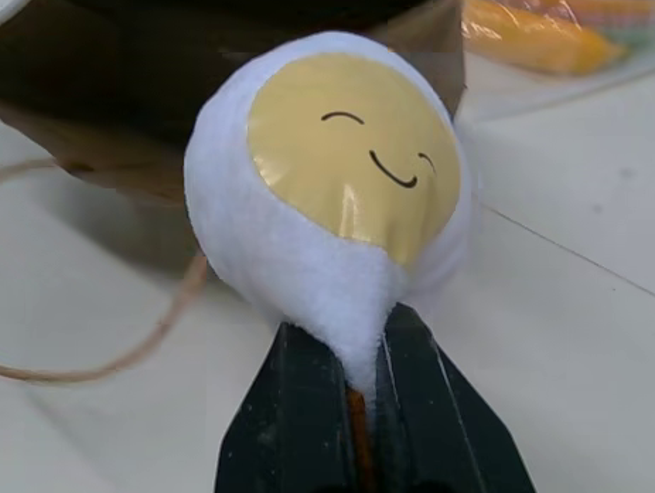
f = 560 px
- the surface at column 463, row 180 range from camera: 12 centimetres
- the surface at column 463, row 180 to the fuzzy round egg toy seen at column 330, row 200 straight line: 4 centimetres
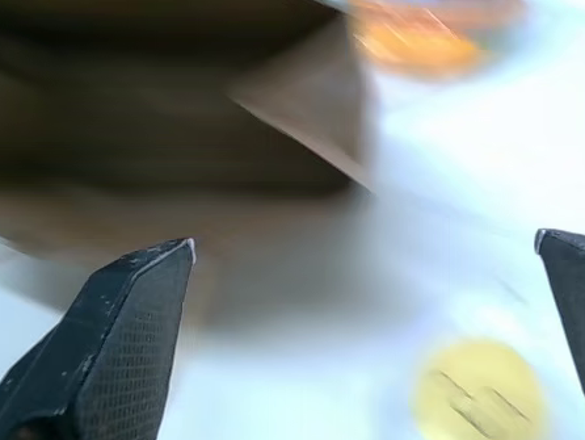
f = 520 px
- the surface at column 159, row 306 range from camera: 9 centimetres
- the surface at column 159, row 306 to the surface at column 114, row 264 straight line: 1 centimetre
